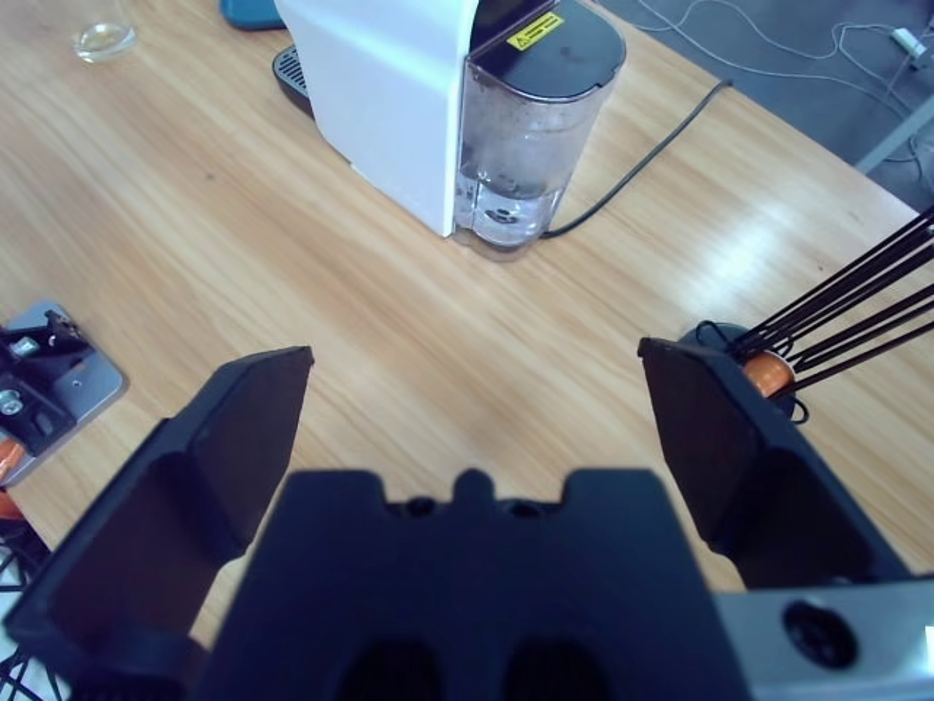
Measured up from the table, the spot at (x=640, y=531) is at 28.8 cm.
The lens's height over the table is 34.0 cm.
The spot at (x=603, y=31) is 16.8 cm above the table.
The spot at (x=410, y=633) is 29.1 cm above the table.
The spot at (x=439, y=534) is 28.5 cm above the table.
